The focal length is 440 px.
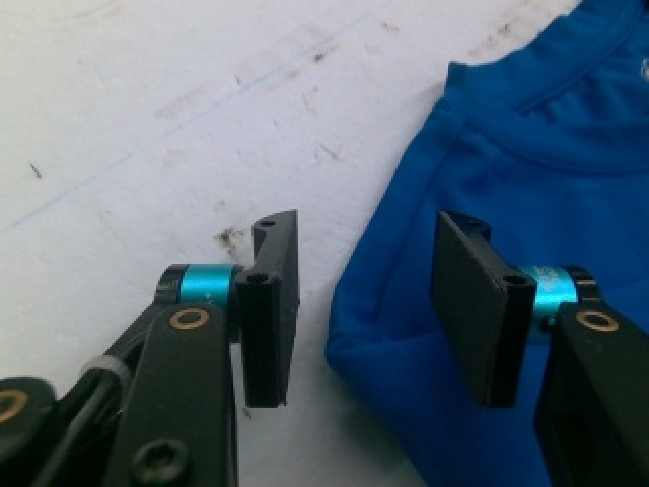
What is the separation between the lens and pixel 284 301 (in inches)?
3.07

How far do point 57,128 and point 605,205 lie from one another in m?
0.163

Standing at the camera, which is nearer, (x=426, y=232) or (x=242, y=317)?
(x=242, y=317)

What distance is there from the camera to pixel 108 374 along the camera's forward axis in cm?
6.5

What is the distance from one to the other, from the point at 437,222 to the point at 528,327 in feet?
0.111

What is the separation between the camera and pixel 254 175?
12.8 centimetres

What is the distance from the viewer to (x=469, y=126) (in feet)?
0.425

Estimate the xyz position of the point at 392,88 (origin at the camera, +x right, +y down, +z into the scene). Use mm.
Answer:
(23, -54, 151)

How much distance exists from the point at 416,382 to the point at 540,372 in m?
0.026

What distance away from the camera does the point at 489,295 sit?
7.4 centimetres

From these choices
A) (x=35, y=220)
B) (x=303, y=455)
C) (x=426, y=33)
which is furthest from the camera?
(x=426, y=33)

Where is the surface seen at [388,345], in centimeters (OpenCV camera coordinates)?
(1.4, 2.2, 9.6)

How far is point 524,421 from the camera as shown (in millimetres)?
88

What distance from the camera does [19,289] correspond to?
10.5cm

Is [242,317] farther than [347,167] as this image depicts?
No

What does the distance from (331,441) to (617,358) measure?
0.195 ft

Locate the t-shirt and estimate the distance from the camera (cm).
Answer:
[587,203], 12.8 cm

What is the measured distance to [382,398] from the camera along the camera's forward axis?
94 mm
